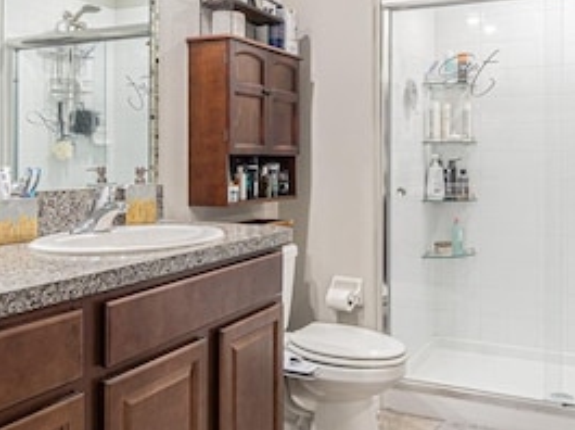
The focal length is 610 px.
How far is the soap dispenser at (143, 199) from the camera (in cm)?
210.3
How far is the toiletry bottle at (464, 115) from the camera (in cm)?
331.4
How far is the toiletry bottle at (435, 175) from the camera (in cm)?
330.9
